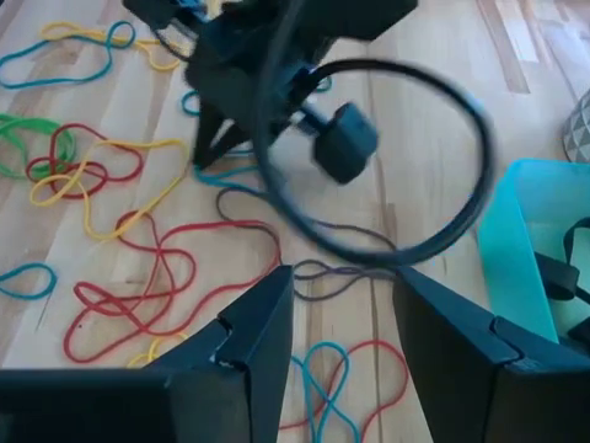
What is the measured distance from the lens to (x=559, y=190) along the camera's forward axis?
27.3cm

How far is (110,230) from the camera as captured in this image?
0.951 ft

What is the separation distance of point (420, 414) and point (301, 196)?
0.558 feet

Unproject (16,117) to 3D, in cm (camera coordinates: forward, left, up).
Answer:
(33.6, 22.7, 8.5)

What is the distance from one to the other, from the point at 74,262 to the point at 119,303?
0.149ft

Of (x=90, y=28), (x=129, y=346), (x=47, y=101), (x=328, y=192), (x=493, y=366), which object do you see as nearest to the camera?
(x=493, y=366)

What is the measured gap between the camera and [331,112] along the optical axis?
0.36 m

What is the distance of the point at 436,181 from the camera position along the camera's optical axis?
0.33m

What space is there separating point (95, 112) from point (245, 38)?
0.19m

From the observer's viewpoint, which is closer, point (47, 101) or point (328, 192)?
point (328, 192)

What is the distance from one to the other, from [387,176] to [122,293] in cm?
21.5

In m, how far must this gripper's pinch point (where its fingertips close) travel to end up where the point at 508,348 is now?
0.05

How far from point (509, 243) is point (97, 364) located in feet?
0.86

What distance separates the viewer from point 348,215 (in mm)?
305

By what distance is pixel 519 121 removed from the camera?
1.205 feet

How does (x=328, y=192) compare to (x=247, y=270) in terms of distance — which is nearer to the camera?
(x=247, y=270)

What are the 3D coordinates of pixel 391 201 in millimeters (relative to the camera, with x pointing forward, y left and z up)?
(313, -77, 16)

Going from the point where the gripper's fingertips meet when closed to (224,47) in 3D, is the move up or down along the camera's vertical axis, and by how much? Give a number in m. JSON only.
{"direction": "up", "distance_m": 0.114}

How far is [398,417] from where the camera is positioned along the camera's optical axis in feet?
0.77

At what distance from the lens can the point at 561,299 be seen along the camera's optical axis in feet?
0.85

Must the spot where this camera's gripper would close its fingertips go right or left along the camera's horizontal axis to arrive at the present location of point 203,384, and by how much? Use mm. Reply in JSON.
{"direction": "left", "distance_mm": 25}

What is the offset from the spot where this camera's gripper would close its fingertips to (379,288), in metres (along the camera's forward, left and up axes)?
(0.167, -0.043, -0.028)

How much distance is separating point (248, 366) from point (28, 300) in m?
0.26

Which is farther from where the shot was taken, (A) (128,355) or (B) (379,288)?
(B) (379,288)

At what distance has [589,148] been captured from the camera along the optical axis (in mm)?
316

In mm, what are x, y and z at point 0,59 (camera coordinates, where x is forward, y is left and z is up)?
(373, 266, 147)

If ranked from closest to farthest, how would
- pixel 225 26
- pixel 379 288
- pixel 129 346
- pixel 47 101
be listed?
pixel 225 26 → pixel 129 346 → pixel 379 288 → pixel 47 101
